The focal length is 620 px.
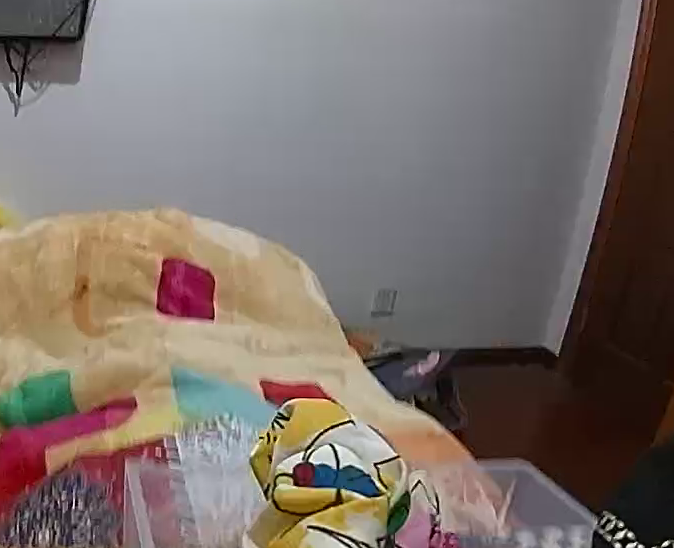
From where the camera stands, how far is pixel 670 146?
1924mm

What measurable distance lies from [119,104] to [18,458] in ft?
3.968

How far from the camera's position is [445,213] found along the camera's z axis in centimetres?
202.9

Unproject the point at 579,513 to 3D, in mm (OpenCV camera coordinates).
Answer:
(144, 135, 320)

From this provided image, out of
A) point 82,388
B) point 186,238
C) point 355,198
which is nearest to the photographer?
point 82,388

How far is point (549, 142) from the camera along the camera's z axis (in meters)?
2.133

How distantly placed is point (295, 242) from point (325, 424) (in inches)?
67.41

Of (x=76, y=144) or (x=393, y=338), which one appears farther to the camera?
(x=393, y=338)

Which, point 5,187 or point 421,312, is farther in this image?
point 421,312

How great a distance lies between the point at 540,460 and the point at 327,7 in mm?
1457

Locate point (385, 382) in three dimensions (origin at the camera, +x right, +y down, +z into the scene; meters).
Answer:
(0.126, 0.280, 1.578)

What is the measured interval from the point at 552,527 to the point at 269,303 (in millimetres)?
614

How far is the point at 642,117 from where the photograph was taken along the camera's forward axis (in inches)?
80.42

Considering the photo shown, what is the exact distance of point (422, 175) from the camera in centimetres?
194.1

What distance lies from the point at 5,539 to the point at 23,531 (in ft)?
0.054

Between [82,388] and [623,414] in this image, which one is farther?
[623,414]

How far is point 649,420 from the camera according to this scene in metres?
1.931

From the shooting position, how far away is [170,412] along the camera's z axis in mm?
528

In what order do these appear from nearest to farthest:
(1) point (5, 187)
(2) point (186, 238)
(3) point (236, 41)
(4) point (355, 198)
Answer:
1. (2) point (186, 238)
2. (1) point (5, 187)
3. (3) point (236, 41)
4. (4) point (355, 198)

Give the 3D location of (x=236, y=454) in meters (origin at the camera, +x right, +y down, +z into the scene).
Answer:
(-0.073, 0.129, 0.426)

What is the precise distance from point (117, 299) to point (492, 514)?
556 mm

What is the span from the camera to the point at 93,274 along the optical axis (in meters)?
0.758

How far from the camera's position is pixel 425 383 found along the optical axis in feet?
5.291
